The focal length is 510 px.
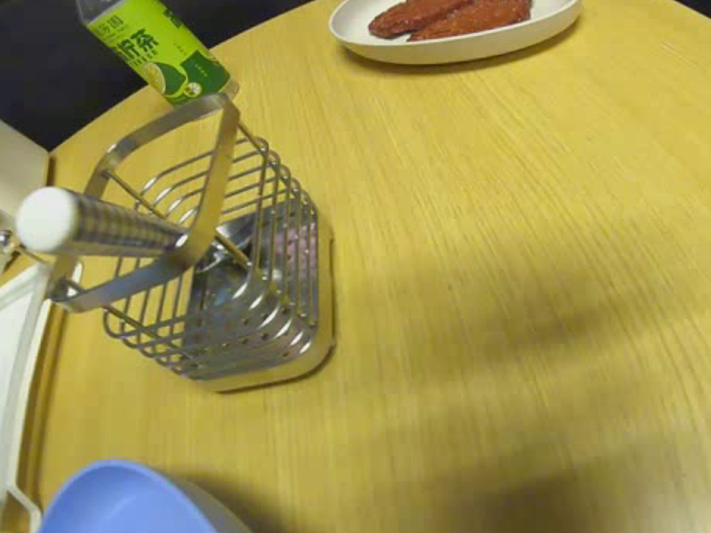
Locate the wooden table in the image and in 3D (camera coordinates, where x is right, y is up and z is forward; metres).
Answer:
[602, 329], at (0.090, -0.021, 0.169)

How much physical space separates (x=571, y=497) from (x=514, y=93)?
0.239 m

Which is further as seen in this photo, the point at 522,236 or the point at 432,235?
the point at 432,235

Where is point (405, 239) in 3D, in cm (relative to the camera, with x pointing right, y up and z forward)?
(2.3, 1.4, 23.4)

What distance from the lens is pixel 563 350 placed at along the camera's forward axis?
171 millimetres

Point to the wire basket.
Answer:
(227, 266)

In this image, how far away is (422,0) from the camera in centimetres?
35.8

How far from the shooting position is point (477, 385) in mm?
176

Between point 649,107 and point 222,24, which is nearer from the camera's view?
point 649,107

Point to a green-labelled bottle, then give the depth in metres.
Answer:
[149, 39], 0.340 metres

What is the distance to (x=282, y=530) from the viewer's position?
0.168 meters

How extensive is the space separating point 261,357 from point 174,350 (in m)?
0.036

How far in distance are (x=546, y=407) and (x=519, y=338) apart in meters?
0.032

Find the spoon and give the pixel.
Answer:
(102,224)

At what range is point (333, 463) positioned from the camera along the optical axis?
0.588ft

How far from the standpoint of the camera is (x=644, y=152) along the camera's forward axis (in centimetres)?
20.9

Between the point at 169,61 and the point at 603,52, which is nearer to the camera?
the point at 603,52

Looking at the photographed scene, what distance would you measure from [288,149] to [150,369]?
0.178 metres

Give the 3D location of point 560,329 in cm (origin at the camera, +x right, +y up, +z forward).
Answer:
(7.5, -2.3, 17.7)

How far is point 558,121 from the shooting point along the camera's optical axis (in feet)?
0.800

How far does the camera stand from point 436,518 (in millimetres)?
150
